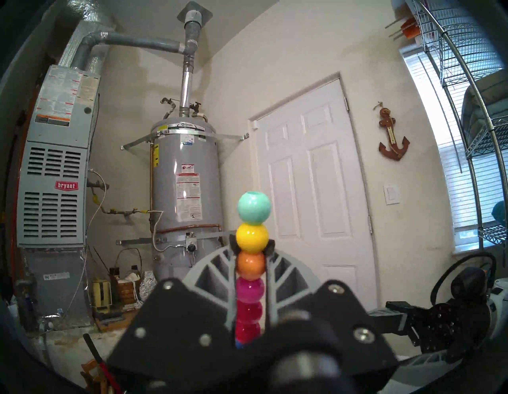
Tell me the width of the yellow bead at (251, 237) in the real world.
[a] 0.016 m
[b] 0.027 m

[a] 0.016 m

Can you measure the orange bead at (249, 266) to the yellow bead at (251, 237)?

0.017 m

